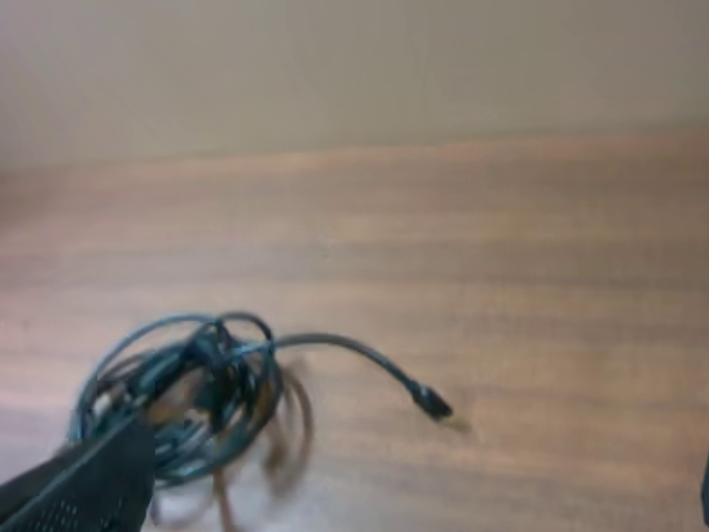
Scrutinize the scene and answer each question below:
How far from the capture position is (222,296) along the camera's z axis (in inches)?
20.39

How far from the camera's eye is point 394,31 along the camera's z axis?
0.578 m

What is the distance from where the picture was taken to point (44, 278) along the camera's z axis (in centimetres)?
63.8

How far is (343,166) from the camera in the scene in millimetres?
650

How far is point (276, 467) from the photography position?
1.181ft

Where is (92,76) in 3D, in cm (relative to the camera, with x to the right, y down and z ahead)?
(-31.9, -23.5, 76.2)

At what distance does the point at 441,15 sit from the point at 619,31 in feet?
0.553

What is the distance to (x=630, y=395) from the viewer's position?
0.319 metres

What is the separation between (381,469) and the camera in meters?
0.335

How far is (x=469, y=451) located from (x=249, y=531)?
0.415 ft

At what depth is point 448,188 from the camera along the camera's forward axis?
1.819 ft

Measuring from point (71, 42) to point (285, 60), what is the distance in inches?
11.03

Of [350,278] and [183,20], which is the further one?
[183,20]

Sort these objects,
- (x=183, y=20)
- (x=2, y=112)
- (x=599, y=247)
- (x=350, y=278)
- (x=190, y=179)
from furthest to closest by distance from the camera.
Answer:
(x=2, y=112) > (x=190, y=179) > (x=183, y=20) > (x=350, y=278) > (x=599, y=247)

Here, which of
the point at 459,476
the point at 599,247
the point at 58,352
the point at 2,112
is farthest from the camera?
the point at 2,112

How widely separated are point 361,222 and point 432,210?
6.7 centimetres

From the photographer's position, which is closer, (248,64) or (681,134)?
(681,134)

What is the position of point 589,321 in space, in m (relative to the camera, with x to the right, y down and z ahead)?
(0.155, 0.037, 0.370)

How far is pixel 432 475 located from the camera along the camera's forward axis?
1.057 ft

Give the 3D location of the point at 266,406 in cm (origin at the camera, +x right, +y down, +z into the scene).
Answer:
(-5.5, 9.1, 39.4)

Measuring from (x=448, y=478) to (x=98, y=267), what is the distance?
446mm

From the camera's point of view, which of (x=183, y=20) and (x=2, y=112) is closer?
(x=183, y=20)

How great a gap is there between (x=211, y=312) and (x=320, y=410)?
163mm
